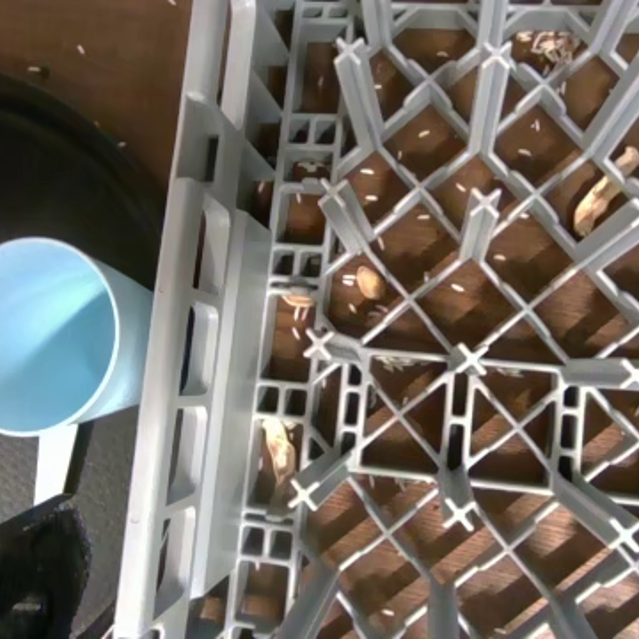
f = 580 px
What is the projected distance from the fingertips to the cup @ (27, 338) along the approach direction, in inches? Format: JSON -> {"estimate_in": 6.3}
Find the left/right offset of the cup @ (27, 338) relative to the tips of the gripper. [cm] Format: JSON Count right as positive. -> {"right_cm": -15.1}
